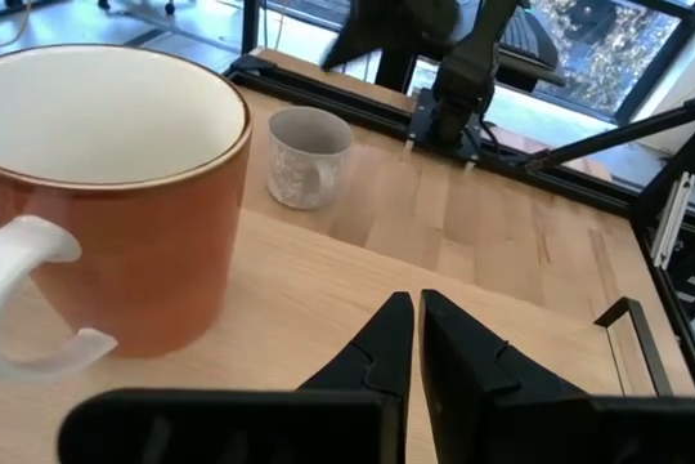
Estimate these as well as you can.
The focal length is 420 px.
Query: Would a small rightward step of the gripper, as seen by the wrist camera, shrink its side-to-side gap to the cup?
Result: no
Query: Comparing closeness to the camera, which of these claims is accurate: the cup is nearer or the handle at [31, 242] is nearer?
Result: the handle is nearer
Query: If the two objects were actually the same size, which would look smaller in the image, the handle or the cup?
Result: the cup
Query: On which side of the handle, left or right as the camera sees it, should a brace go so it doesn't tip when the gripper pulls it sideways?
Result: right
